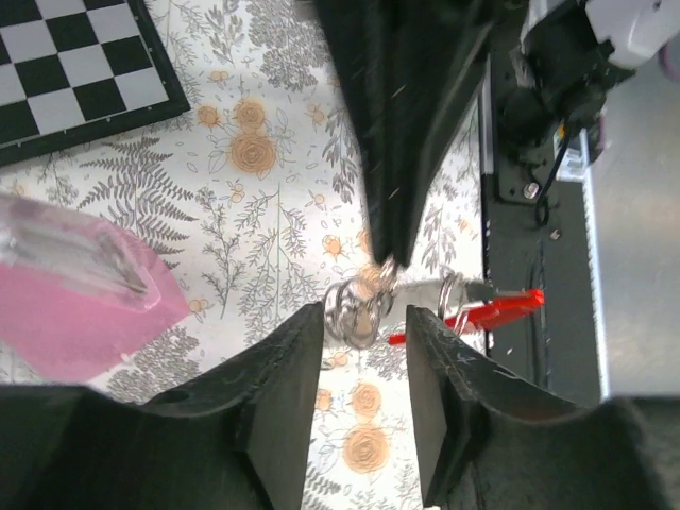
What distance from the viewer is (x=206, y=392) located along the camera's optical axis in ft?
0.259

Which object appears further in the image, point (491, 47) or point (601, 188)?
point (601, 188)

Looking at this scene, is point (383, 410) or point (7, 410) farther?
point (383, 410)

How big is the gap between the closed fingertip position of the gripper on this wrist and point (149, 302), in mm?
233

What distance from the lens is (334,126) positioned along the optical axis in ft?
1.526

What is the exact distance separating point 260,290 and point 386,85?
0.320 m

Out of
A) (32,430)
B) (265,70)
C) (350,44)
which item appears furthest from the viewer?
(265,70)

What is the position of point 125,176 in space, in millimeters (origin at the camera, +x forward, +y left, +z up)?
(420, 191, 70)

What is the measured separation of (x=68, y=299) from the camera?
0.258 metres

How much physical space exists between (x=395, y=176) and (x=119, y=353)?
1.051ft

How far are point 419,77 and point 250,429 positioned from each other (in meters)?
0.087

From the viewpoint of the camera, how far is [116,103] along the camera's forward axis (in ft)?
1.360

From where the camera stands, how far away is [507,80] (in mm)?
498

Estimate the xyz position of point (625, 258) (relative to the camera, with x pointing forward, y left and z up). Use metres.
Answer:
(0.479, -0.312, -0.004)

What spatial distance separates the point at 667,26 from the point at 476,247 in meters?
0.235

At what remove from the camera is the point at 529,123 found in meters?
0.455

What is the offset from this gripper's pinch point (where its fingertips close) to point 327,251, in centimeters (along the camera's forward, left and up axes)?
(28.3, 1.8, 2.4)

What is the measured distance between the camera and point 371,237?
0.454 feet

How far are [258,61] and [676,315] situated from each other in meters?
0.520

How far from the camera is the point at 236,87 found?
459 mm

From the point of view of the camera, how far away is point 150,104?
0.420m

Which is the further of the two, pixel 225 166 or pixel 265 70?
pixel 265 70

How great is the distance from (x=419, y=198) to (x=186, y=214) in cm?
33.0

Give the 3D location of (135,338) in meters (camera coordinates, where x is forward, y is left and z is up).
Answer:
(0.361, 0.158, -0.065)

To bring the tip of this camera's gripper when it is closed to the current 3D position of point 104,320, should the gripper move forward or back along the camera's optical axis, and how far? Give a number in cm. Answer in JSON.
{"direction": "forward", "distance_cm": 15.4}

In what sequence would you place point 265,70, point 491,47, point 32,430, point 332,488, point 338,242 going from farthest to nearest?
point 265,70 > point 338,242 > point 332,488 > point 491,47 > point 32,430

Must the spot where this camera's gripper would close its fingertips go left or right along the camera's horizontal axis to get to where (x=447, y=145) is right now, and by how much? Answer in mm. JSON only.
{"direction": "right", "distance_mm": 30}
